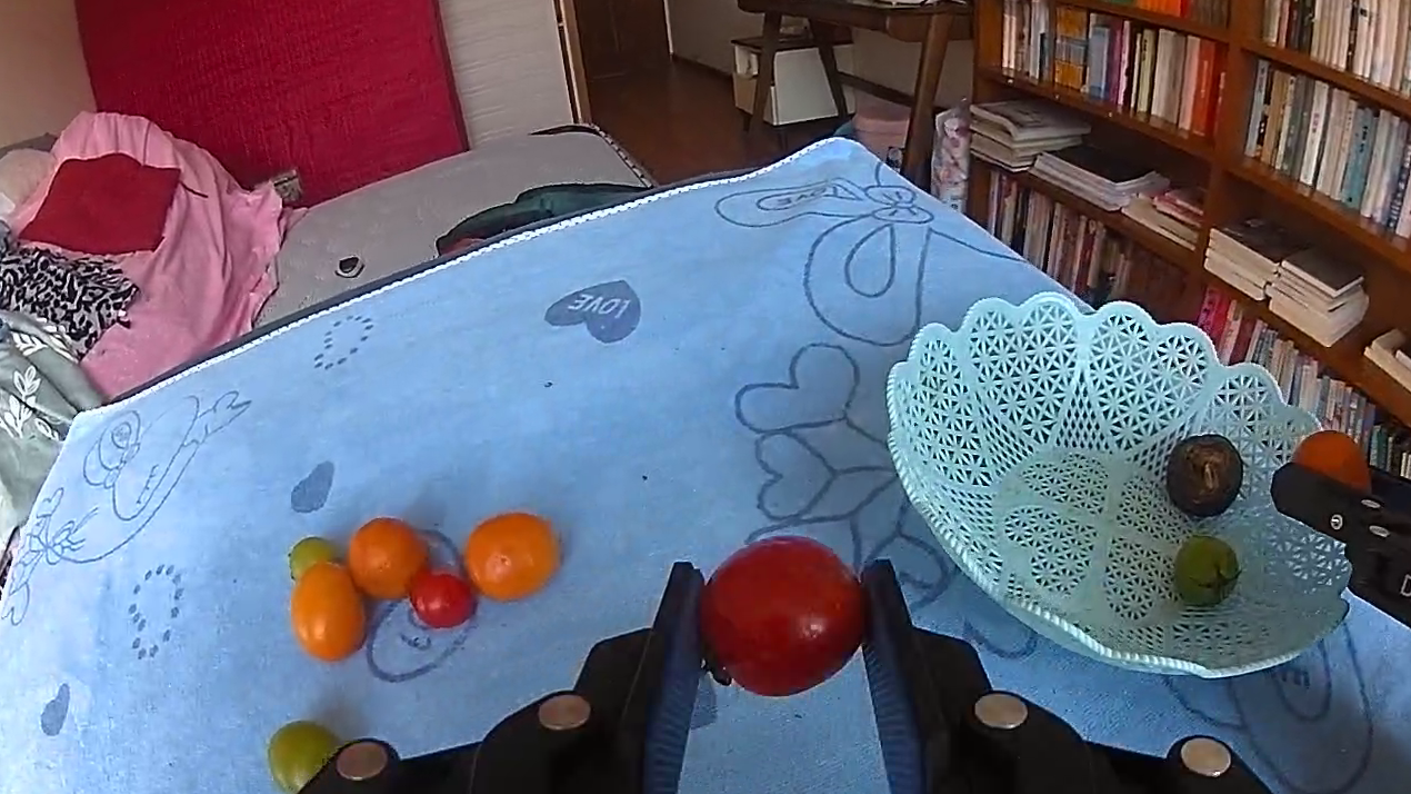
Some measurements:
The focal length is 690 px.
<question>Is the small red tomato @ (x=779, y=608) found to the left or right of the green tomato @ (x=303, y=750) in this wrist-cam image?</question>
<answer>Right</answer>
<question>Tell me whether the blue towel @ (x=662, y=373) is left or right of the green tomato @ (x=303, y=750) in the image.</question>
<answer>Right</answer>
<question>If the robot picked up the small red tomato @ (x=779, y=608), which way would it have to carry it in the image to reach the green tomato @ (x=303, y=750), down or up?</question>
<answer>Down</answer>
<question>Looking at the green tomato @ (x=303, y=750), would the blue towel @ (x=662, y=373) have to come closer to the camera or go farther from it to end up there?</question>
<answer>Closer</answer>
<question>Is the small red tomato @ (x=779, y=608) less broad than 0.01 m? True or false?</question>
<answer>False</answer>
